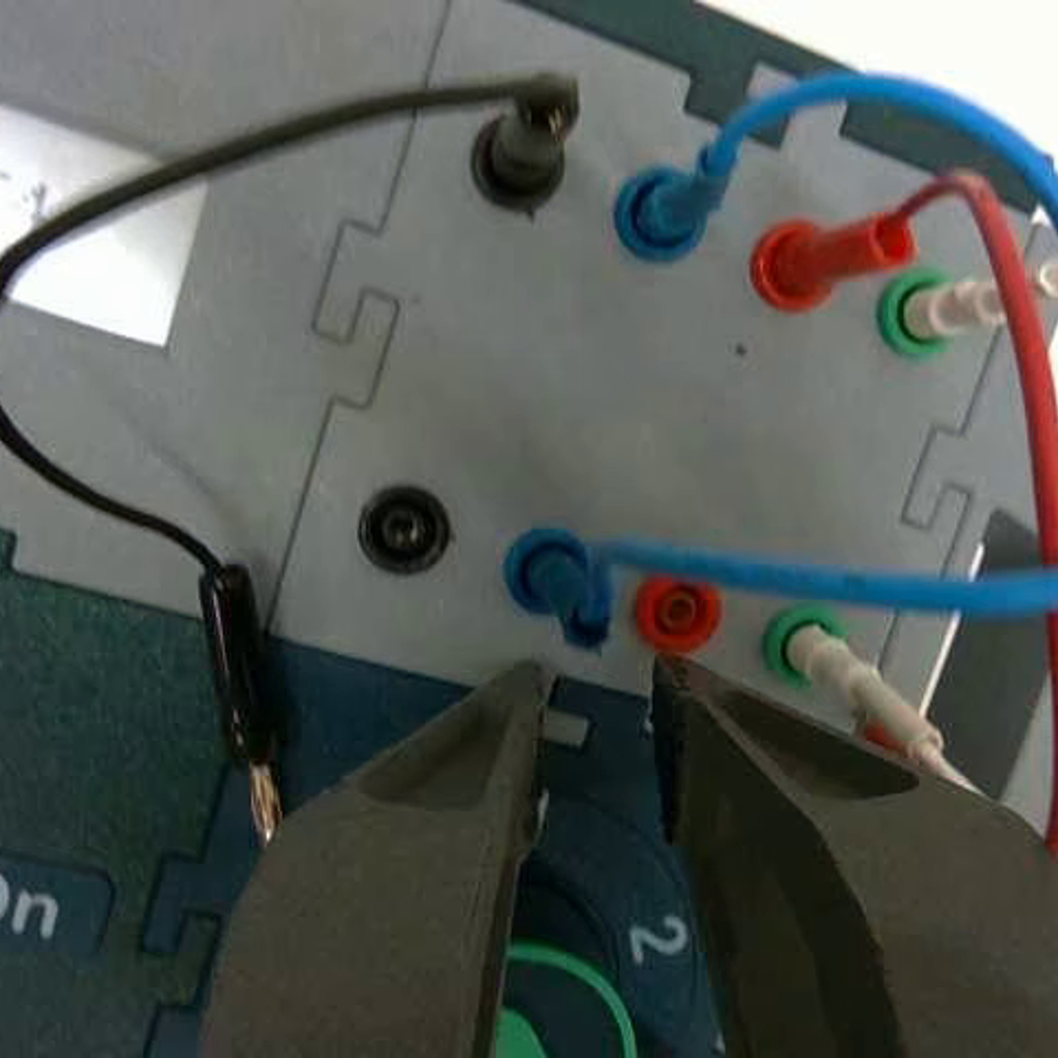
Suppose the camera sits at the origin with axes x right, y down, z forward. Where, in inches, is the red plug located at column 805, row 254?
Answer: (1.5, -1.6, 5.4)
Can you work out the 3D position of the black socket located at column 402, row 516 relative to the camera? Please use x right, y down, z forward and give the numbers in inches.
Answer: (-0.8, 0.0, 5.6)
